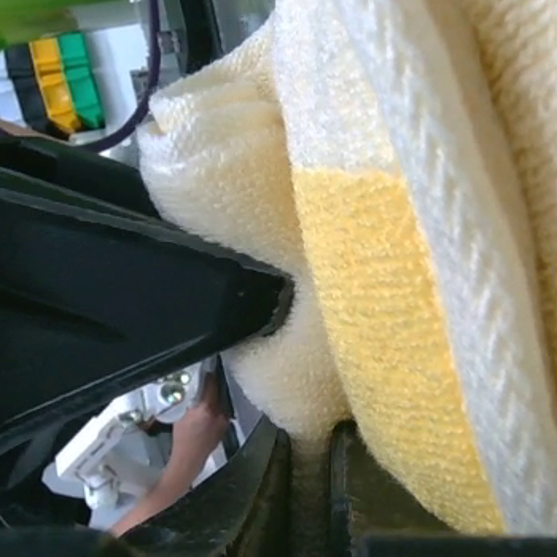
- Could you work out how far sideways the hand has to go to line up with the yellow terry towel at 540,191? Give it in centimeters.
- 2.6 cm to the right
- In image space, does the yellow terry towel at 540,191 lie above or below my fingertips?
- above
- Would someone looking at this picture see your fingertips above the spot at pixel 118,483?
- yes
